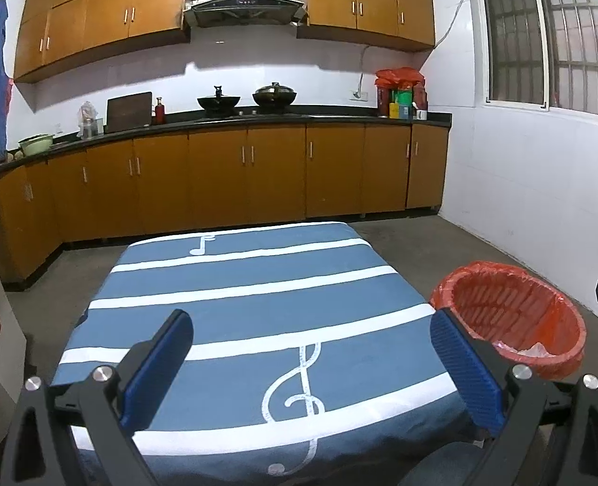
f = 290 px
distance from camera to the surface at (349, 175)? 1.92 m
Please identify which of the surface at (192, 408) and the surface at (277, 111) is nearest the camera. the surface at (192, 408)
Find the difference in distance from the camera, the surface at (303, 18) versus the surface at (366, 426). 1.41 m
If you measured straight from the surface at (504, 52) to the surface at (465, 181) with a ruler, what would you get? 1.08 m
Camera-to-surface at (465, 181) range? 1.84 m
